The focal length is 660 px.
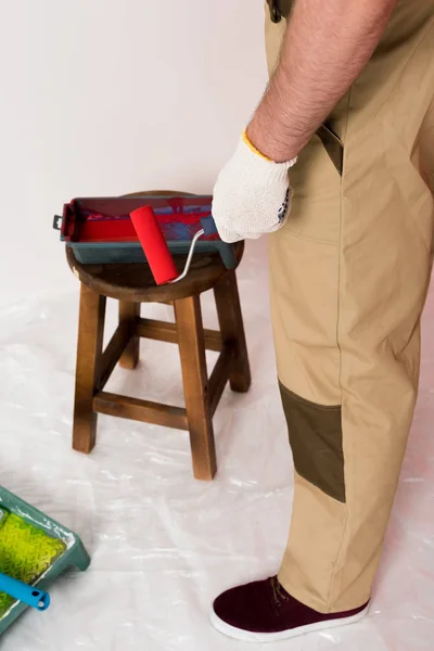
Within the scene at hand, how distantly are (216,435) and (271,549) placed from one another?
0.28m

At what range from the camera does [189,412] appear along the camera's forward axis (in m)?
1.19

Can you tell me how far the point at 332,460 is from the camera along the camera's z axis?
0.87 meters

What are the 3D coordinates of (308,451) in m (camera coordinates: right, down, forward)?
(0.12, 0.17, 0.90)

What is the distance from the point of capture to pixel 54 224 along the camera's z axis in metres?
1.07

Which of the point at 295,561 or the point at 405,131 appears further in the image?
the point at 295,561

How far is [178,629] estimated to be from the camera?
1045 mm

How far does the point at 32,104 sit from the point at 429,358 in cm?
103

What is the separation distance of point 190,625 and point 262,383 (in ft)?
1.84

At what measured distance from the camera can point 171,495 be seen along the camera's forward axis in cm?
124

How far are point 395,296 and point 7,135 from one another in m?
1.00

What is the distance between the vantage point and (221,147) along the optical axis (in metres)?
1.53

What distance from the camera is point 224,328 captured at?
52.3 inches

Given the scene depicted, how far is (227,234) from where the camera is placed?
2.68 feet

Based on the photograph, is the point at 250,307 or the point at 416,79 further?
the point at 250,307

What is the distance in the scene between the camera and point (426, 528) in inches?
46.3

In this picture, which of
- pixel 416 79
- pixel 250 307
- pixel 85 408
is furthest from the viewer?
pixel 250 307

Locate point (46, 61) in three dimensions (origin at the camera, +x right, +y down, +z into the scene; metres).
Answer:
(-0.34, -0.53, 1.33)

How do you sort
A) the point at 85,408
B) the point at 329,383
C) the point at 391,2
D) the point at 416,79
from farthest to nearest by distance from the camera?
1. the point at 85,408
2. the point at 329,383
3. the point at 416,79
4. the point at 391,2

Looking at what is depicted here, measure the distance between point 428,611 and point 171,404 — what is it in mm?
644

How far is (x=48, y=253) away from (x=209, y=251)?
0.66m

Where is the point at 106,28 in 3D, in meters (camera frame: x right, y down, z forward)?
(-0.22, -0.58, 1.30)

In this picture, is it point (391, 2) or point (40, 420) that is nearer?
point (391, 2)
